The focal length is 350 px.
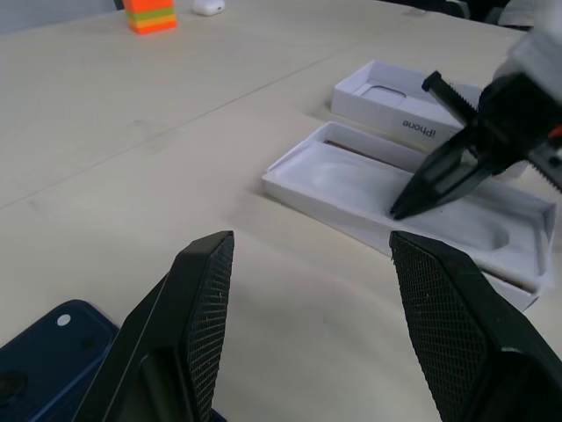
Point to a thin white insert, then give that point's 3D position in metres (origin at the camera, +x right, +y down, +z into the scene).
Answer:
(351, 176), at (0.051, -0.027, 0.255)

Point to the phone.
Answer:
[52, 352]

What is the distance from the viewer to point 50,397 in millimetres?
138

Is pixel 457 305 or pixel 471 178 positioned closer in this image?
pixel 457 305

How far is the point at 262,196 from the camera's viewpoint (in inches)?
9.33

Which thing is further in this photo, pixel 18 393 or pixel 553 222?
pixel 553 222

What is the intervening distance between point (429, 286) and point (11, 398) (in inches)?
6.45

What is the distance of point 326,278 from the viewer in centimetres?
19.3

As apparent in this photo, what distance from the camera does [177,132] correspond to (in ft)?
0.951

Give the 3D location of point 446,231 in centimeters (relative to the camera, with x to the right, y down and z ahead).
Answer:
(10.5, 1.2, 21.8)

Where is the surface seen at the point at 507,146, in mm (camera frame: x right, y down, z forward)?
(129, -38, 194)

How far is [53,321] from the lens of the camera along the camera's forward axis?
6.33 inches

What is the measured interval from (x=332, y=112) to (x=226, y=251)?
26.0cm

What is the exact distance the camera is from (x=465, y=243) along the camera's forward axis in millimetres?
210

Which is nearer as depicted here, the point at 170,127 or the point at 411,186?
the point at 411,186

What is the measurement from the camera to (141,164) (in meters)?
0.257

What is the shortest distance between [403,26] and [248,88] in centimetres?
33.9

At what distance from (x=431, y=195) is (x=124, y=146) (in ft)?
0.759

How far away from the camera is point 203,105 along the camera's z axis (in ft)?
1.064
